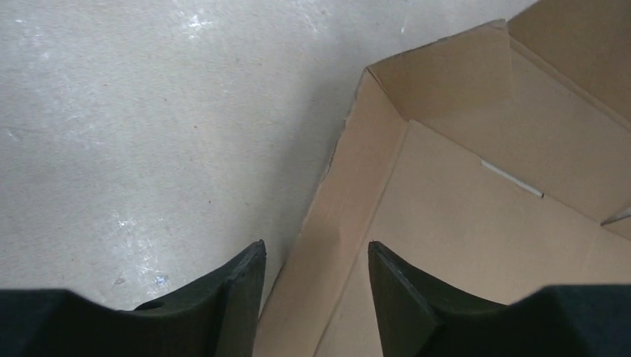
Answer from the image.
How far do you reckon the spot at pixel [414, 201] is from the spot at pixel [517, 45] in millimeters? No need to be exact. Tell me briefly.
It's about 96 mm.
Let me know whether the spot at pixel [416, 175] is farther from the camera than 400 mm. Reply YES or NO.
NO
Please report the distance between the lens and the spot at pixel [414, 201]. Measure in millimeters. No need to be exact. Tell me briefly.
197 mm.
Checking: how far is the spot at pixel [347, 316] from my camera right now in millimeters? No need to be exact. Tell me briefly.
The spot at pixel [347, 316] sits about 190 mm away.
what is distance of the spot at pixel [339, 117] to the camera
Measure in millimeters. No need to be exact. Tell me briefly.
The camera is 189 mm from the spot at pixel [339, 117].
